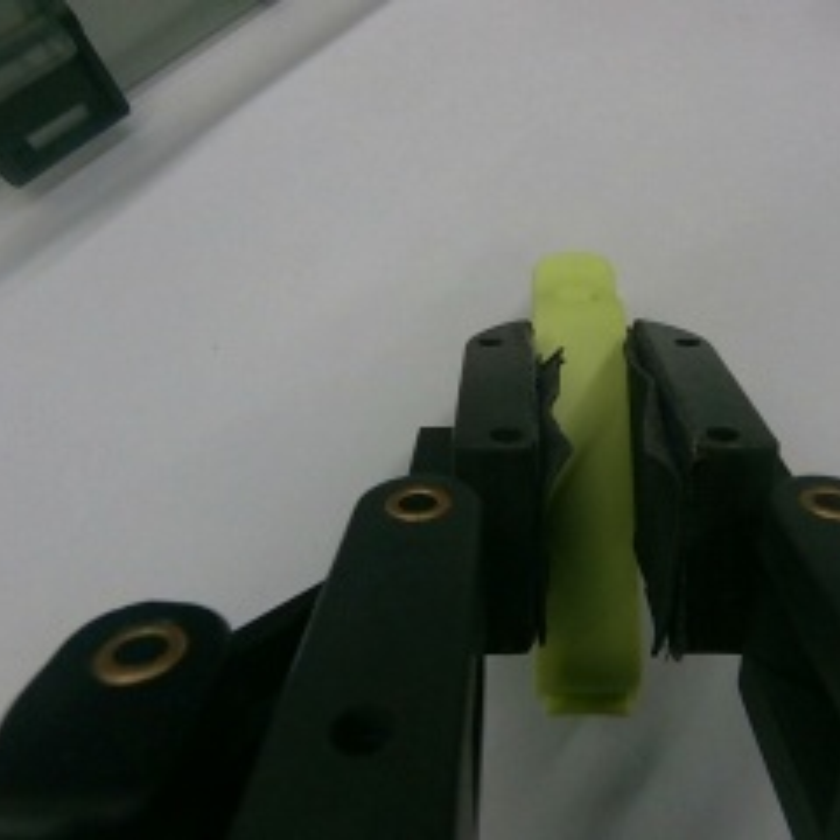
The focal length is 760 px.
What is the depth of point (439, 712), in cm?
5.2
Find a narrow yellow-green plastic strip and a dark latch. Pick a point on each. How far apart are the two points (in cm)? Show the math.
Narrow yellow-green plastic strip: at (582, 474), depth ≈ 9.7 cm
Dark latch: at (15, 82), depth ≈ 13.4 cm
Difference in the image plane ≈ 11.9 cm
Depth difference = 13.4 - 9.7 = 3.7 cm
Distance = √(difference in the image plane² + depth difference²) = √(11.9² + 3.7²) = 12.5 cm
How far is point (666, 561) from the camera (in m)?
0.08
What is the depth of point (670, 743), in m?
0.10
